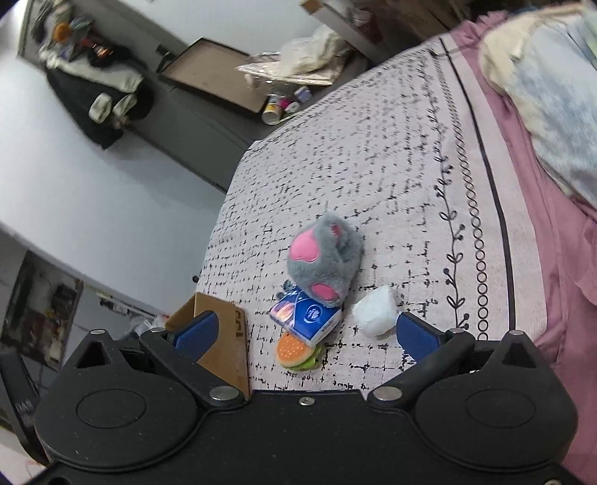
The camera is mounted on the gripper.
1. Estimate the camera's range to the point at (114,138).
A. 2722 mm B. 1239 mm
B
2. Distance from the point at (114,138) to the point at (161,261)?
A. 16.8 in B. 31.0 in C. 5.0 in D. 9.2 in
B
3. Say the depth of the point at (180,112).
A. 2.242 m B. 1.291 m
B
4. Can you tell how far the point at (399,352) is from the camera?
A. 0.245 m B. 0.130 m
A
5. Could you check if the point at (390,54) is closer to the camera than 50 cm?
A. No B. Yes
A
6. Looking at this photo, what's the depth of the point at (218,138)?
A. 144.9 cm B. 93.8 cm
A
